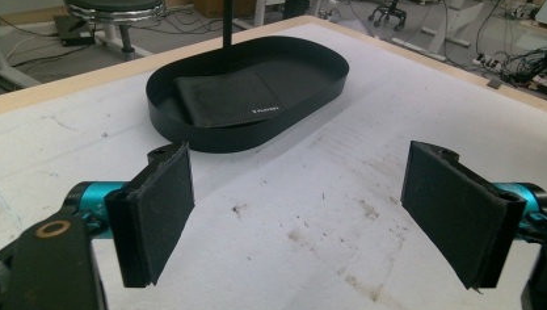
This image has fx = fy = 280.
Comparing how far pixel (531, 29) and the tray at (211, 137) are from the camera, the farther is pixel (531, 29).
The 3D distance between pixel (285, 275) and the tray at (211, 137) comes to 13.8cm.
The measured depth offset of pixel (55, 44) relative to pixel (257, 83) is 139.0cm.
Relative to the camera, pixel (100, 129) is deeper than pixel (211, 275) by 9.4cm.
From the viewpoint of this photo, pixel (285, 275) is 19.3cm away.
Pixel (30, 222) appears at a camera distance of 19.5cm.
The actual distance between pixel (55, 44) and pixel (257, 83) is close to 202.8cm.
